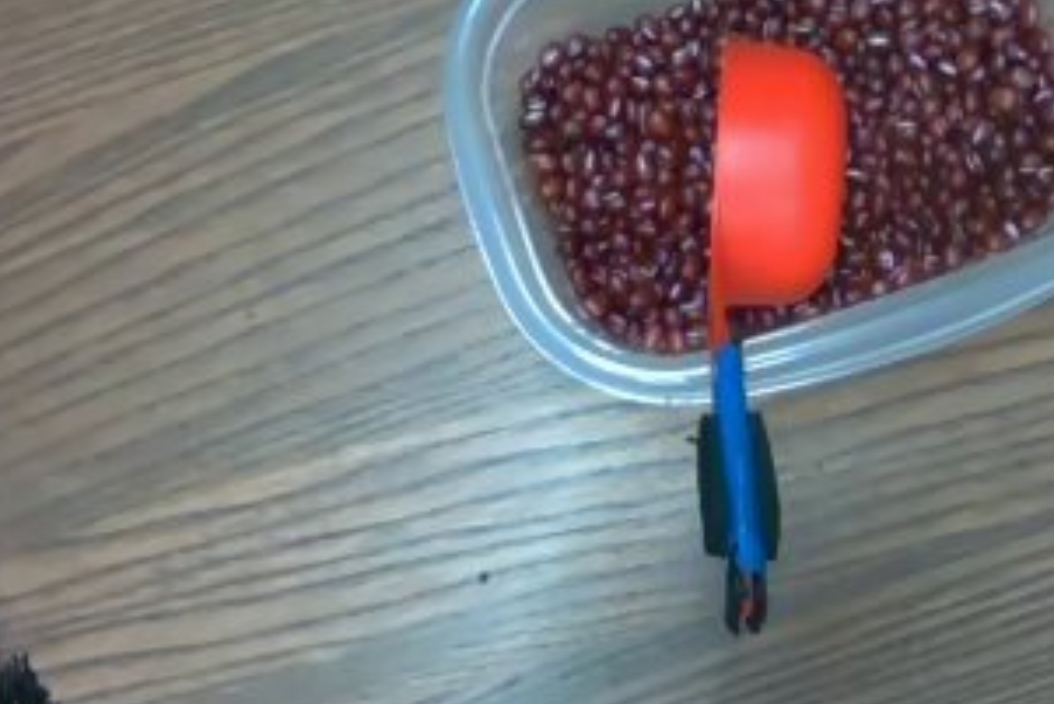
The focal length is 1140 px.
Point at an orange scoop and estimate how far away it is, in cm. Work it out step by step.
Position in the image: (779, 141)
Edges: (772, 302), (786, 47)
Span in pixels = sqrt((786 - 772)^2 + (302 - 47)^2) = 255 px
Physical span: about 5.8 cm
Depth = focal length * physical span / span in pixels = 1140 * 5.8 / 255 = 25.9 cm
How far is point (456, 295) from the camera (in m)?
0.326
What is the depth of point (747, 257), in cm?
25.4
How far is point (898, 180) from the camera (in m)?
0.295
